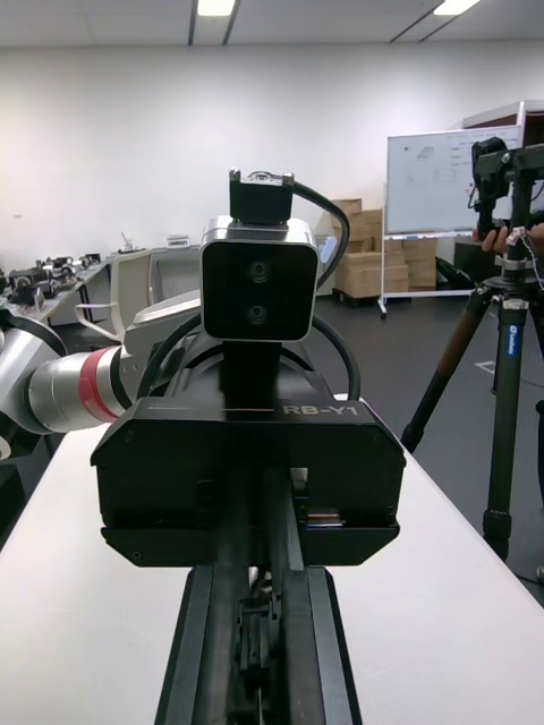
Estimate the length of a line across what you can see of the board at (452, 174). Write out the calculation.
Actual size ≈ 95.8 cm
Edge pixels: (450, 131), (455, 231)
Apparent size = √((455 - 450)² + (231 - 131)²) = 100 px
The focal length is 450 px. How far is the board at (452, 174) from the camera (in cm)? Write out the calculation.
Depth = focal length × actual size / apparent size = 450 × 95.8 / 100 = 431.1 cm
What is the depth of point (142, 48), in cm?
450.7
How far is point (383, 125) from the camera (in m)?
4.986
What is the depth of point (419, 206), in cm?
453.7
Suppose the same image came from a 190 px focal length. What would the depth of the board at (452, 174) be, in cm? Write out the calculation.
Depth = focal length × actual size / apparent size = 190 × 95.8 / 100 = 182.0 cm
